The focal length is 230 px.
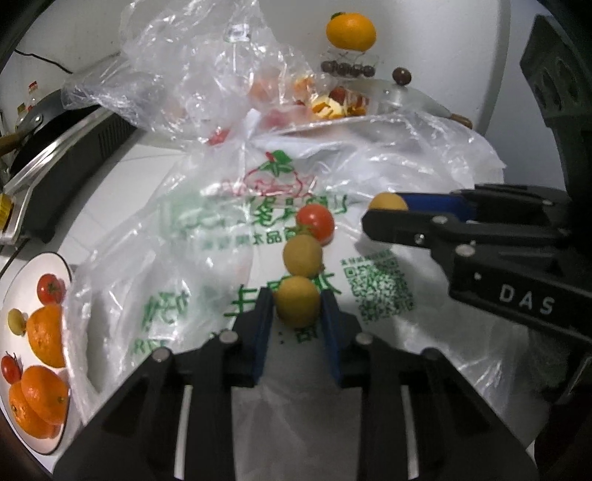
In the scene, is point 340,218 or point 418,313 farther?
point 340,218

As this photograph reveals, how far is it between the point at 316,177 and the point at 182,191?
10.6 cm

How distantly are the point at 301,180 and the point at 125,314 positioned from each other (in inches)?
6.35

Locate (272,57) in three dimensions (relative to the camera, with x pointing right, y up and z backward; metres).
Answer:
(-0.026, 0.220, -0.210)

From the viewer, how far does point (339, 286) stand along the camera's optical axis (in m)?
0.139

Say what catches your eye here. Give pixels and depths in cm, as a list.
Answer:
- printed plastic bag (258,221): 17.3 cm
- tomato (316,222): 14.3 cm
- small yellow fruit (296,302): 10.7 cm

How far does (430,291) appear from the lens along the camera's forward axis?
134 millimetres

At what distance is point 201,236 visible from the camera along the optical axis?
0.159 m

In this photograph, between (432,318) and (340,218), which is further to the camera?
(340,218)

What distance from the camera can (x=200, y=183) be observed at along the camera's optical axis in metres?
0.164

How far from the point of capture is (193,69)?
0.593ft

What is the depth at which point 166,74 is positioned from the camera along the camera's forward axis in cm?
17.4

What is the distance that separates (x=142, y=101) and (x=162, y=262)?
0.252 metres

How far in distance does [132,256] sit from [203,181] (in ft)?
0.263

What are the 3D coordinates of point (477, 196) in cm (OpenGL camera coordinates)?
(10.7, 2.5, -9.9)

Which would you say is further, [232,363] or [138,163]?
[138,163]

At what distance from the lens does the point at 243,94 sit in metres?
0.208

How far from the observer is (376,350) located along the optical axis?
0.222 ft
